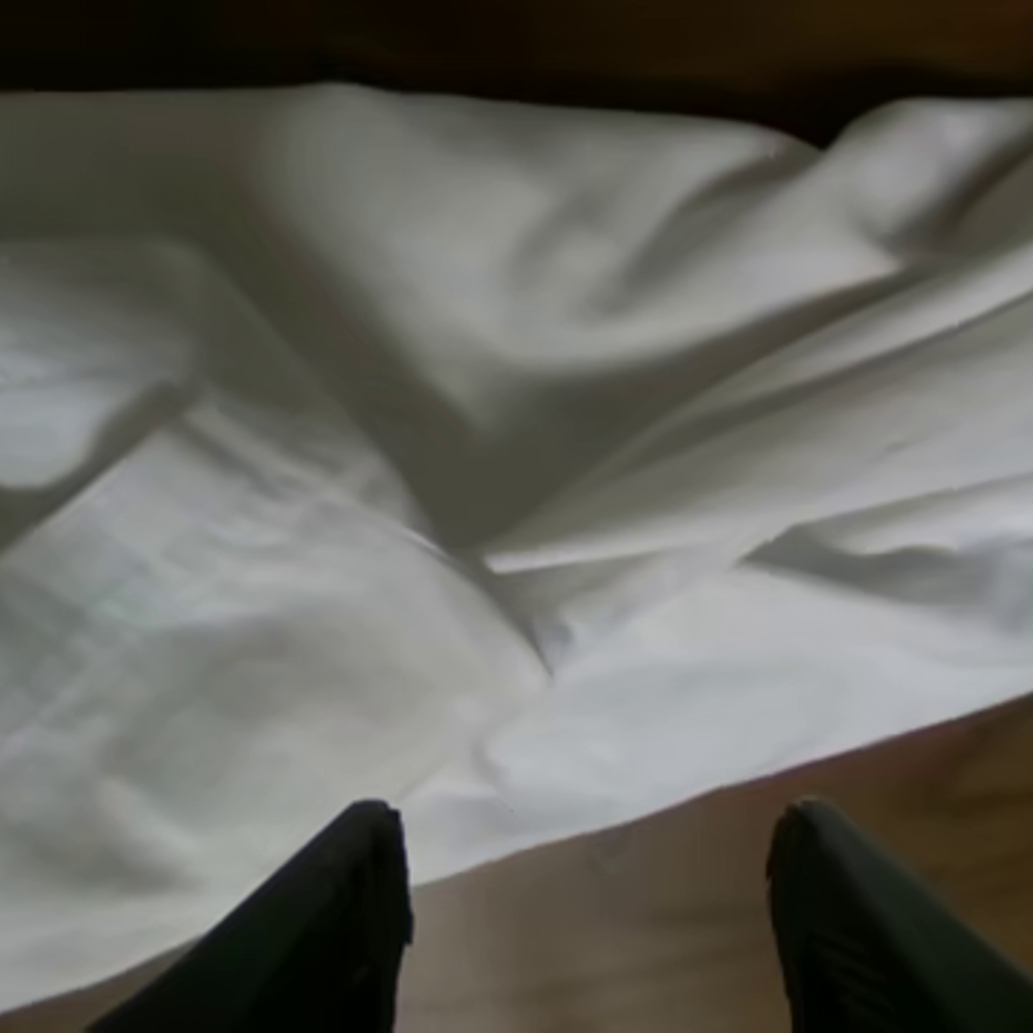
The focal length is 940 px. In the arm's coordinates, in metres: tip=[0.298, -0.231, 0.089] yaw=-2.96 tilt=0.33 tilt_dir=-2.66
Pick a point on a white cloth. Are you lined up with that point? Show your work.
White cloth: pixel (506, 463)
Where the gripper would land: (439, 533)
Offset right in the picture ≈ 0.014 m
Offset up in the picture ≈ 0.011 m
Picture right, in the arm's axes = (cos(yaw), sin(yaw)) = (cos(-2.96), sin(-2.96)) = (-0.984, -0.181)
Picture up, in the arm's axes = (-sin(yaw), cos(yaw)) = (0.181, -0.984)
Move = offset right * picture right + offset up * picture up = 0.014 * (-0.984, -0.181) + 0.011 * (0.181, -0.984) = (-0.012, -0.013) m
Target = tip + move = (0.298, -0.231) + (-0.012, -0.013) = (0.286, -0.244) m
Distance to move = sqrt((-0.012)^2 + (-0.013)^2) = 0.018 m
Lined up (within 0.02 m)? 0.018 < 0.02, so yes
